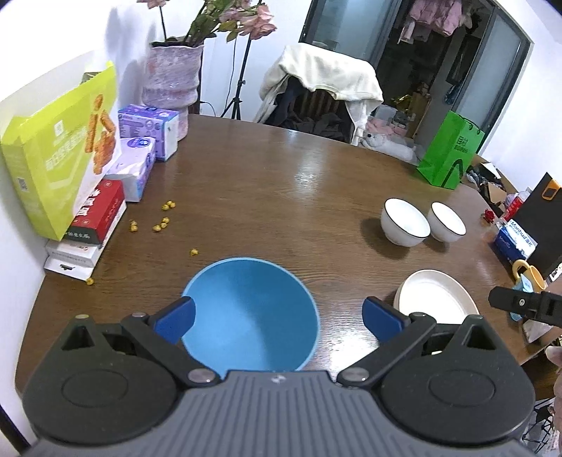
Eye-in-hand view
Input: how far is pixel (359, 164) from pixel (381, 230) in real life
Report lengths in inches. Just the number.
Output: 11.0
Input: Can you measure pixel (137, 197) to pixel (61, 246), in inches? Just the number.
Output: 6.4
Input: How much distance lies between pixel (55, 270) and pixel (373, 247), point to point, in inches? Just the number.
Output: 21.9
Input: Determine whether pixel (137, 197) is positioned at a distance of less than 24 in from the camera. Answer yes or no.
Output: yes
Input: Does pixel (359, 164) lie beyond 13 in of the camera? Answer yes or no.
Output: yes
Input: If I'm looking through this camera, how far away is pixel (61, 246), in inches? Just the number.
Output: 11.3
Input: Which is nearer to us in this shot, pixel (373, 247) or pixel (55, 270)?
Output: pixel (55, 270)
